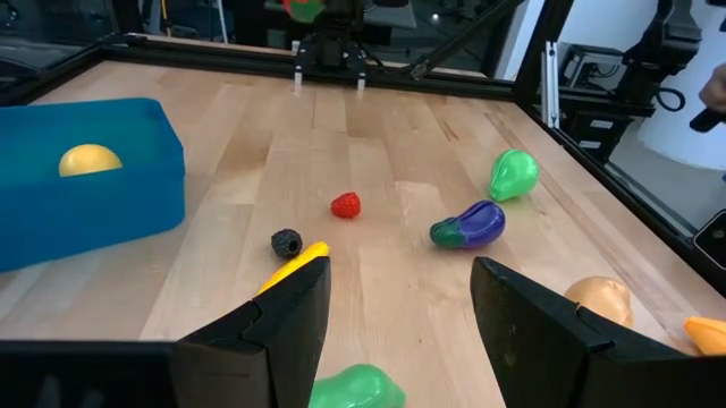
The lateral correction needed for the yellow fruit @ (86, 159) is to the left.
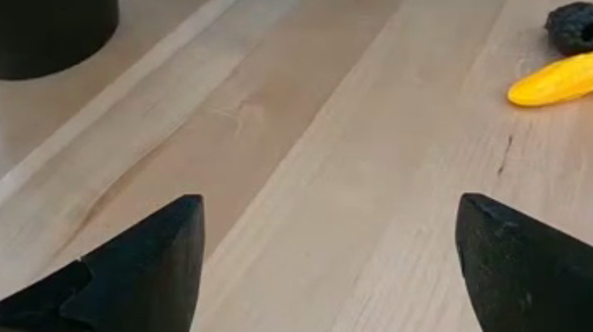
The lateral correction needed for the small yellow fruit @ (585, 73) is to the right.
